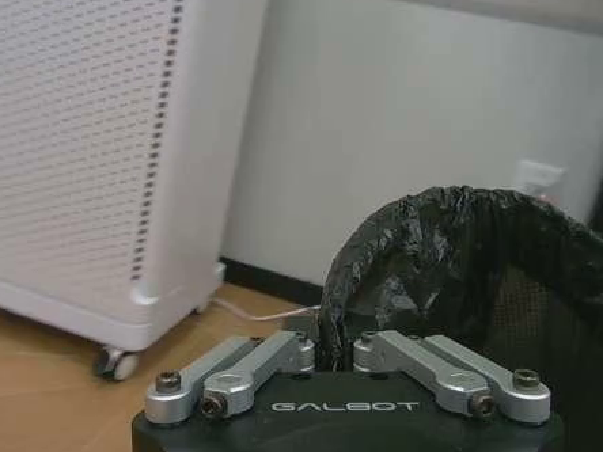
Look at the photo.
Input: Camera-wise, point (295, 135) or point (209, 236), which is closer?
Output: Point (209, 236) is nearer.
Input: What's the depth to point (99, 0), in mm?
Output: Somewhere near 704 mm.
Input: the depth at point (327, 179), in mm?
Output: I'd estimate 1179 mm.
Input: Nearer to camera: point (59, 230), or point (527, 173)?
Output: Closer: point (59, 230)
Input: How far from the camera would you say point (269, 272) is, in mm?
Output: Maybe 1247 mm.
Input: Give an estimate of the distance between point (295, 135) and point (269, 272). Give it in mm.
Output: Somewhere around 321 mm.
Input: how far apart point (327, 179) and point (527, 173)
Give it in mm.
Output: Best guess: 411 mm.
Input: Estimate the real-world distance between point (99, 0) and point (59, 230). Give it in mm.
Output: I'd say 333 mm.
